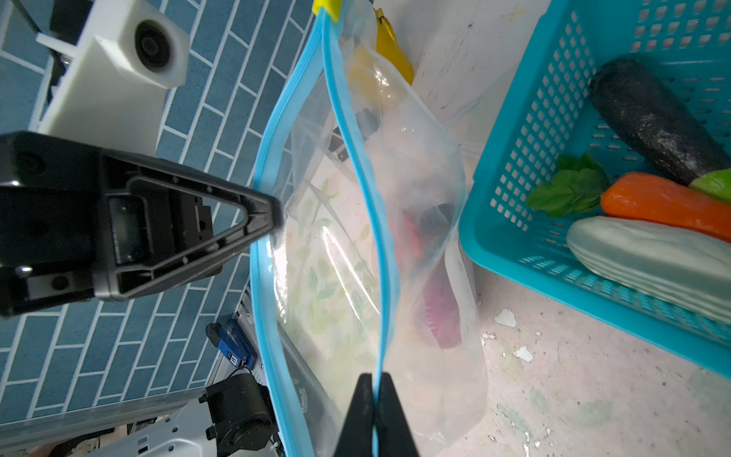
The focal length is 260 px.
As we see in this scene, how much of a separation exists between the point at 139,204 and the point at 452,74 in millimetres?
418

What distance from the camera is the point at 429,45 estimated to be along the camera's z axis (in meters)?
0.431

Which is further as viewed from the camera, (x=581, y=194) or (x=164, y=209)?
(x=581, y=194)

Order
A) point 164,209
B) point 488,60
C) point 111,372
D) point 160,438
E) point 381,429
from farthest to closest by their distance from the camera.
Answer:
1. point 111,372
2. point 488,60
3. point 160,438
4. point 164,209
5. point 381,429

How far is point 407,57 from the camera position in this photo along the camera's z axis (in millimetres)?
431

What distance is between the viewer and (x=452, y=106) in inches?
14.93

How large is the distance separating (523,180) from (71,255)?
30.7 centimetres

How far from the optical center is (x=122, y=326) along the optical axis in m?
0.505

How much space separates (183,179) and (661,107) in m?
0.342

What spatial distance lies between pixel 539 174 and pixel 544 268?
101 mm

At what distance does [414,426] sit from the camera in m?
0.268

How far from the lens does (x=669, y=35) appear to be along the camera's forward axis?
22.4 cm

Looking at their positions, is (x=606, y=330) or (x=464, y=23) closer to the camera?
(x=606, y=330)

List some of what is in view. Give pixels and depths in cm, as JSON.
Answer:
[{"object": "carrot", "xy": [664, 206], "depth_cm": 19.9}, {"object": "teal basket", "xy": [514, 158], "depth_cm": 22.9}, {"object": "white radish", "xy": [648, 257], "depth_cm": 19.1}, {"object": "green leaf", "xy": [569, 189], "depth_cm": 24.0}, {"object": "eggplant", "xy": [652, 118], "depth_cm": 21.2}]

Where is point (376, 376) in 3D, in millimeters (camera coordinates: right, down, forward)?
(2, 42, 84)

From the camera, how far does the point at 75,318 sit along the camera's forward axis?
45.4cm

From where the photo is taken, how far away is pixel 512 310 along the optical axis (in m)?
0.282

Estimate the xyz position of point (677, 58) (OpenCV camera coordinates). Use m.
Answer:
(0.275, -0.154, 0.232)
